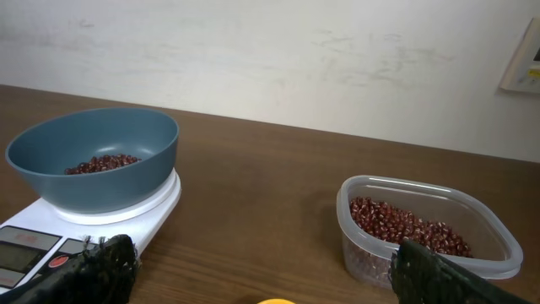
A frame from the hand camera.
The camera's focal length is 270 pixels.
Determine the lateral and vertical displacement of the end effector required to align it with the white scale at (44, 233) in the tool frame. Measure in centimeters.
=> 23 cm left, 12 cm down
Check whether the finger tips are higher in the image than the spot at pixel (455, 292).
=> yes
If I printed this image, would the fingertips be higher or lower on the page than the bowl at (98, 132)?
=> lower
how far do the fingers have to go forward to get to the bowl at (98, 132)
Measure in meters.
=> 0.28 m
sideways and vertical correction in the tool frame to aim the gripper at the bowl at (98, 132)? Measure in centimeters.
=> 23 cm left, 6 cm down
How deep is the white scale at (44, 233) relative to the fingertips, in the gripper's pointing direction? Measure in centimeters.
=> 15 cm
